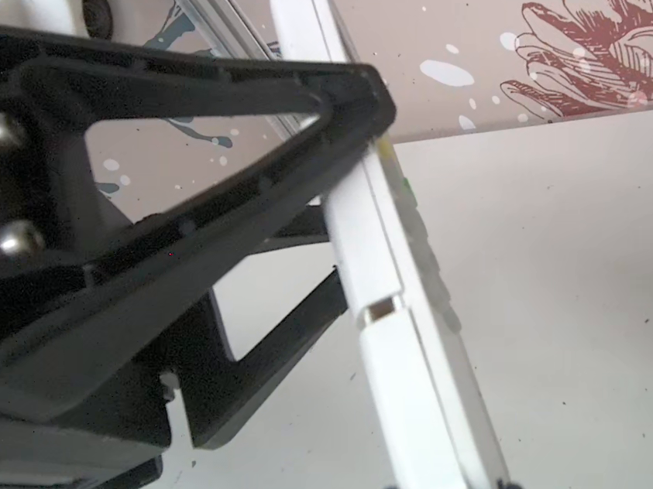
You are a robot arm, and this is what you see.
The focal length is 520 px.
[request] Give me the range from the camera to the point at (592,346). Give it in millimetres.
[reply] 275 mm from the camera.
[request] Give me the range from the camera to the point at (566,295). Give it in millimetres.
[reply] 310 mm from the camera.
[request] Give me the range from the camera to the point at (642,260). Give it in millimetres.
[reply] 288 mm from the camera.
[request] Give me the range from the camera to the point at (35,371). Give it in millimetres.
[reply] 87 mm from the camera.
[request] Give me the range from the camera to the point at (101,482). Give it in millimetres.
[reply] 139 mm from the camera.
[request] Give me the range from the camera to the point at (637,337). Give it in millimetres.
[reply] 260 mm from the camera.
